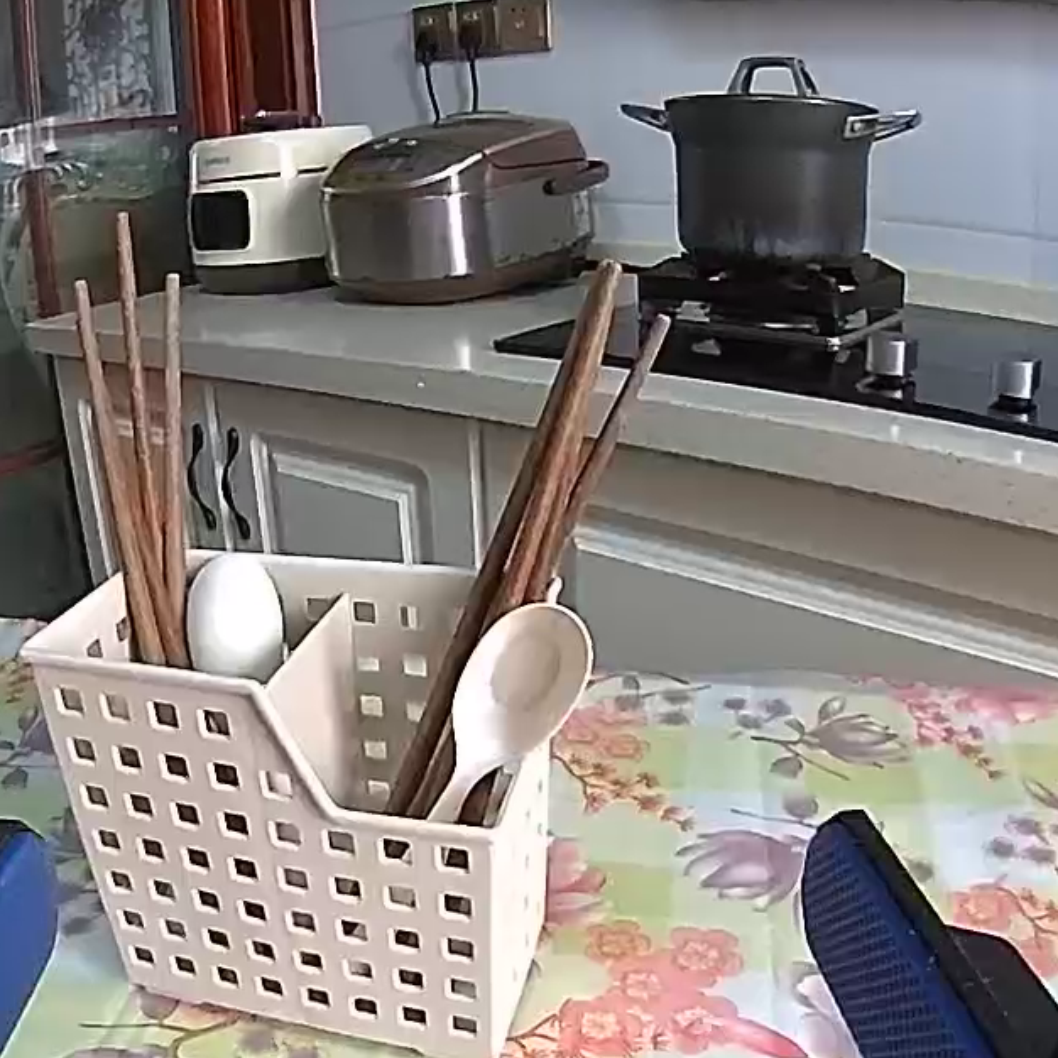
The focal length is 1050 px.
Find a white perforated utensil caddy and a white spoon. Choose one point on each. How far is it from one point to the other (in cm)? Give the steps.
White perforated utensil caddy: at (252, 864), depth ≈ 31.2 cm
White spoon: at (524, 673), depth ≈ 29.4 cm
Difference in the image plane ≈ 10.3 cm
Depth difference = 31.2 - 29.4 = 1.8 cm
Straight-line distance = sqrt(difference in the image plane^2 + depth difference^2) = sqrt(10.3^2 + 1.8^2) = 10.5 cm
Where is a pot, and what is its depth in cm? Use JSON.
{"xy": [768, 163], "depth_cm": 85.5}
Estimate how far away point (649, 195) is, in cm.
133.0
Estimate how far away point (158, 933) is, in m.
0.338
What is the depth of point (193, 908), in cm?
32.6
